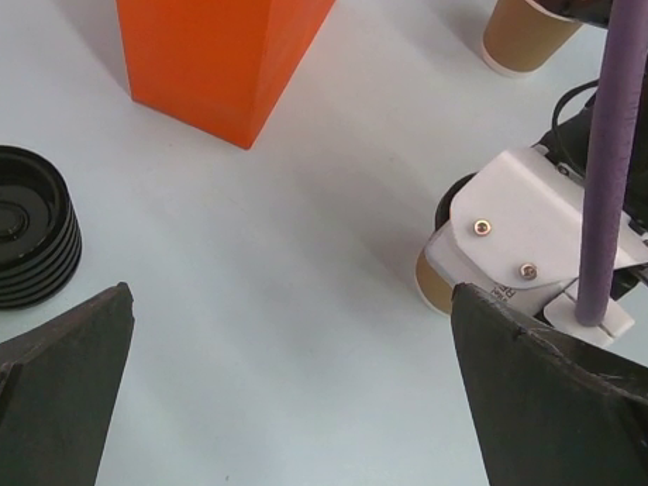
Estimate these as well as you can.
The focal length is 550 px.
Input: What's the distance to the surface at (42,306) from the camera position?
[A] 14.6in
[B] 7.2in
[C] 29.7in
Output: A
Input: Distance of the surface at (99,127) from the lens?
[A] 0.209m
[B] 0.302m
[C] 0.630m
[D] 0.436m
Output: D
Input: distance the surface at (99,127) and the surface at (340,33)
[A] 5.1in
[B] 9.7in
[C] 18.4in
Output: B
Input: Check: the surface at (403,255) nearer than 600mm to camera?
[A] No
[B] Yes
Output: B
